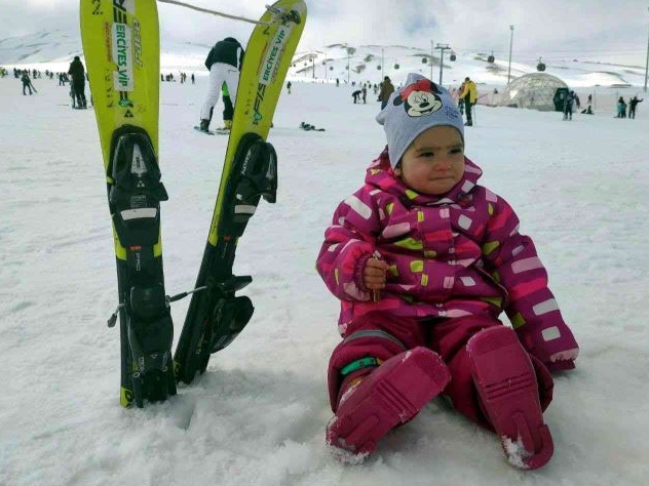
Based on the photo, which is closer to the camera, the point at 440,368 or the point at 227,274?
the point at 440,368

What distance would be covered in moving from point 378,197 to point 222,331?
69 cm

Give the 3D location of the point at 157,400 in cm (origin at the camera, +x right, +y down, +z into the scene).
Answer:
(-49, 47, 163)

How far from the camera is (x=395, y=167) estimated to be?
1.95 m

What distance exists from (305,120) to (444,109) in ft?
40.7

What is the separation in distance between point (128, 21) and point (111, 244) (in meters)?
1.98

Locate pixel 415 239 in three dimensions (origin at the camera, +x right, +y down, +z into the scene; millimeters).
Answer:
(305, -12, 1825)

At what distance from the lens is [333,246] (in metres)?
1.82

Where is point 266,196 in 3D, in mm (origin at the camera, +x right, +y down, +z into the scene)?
(-185, -150, 1765)

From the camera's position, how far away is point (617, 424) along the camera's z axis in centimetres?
158

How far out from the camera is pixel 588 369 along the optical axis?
192 cm

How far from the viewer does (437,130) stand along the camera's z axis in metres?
1.84

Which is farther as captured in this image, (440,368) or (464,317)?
(464,317)

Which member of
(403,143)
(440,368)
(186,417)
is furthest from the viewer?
(403,143)

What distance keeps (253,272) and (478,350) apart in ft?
5.69

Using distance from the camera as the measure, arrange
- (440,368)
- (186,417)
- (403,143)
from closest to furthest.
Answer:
(440,368) → (186,417) → (403,143)

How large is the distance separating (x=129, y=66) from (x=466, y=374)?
51.8 inches

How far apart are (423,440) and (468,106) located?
14133mm

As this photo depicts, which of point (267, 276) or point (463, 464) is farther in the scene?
point (267, 276)

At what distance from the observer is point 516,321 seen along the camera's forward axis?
6.20 feet

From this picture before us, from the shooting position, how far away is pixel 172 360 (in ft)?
5.47

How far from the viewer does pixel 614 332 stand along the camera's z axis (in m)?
2.22

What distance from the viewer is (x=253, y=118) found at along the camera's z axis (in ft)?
5.96
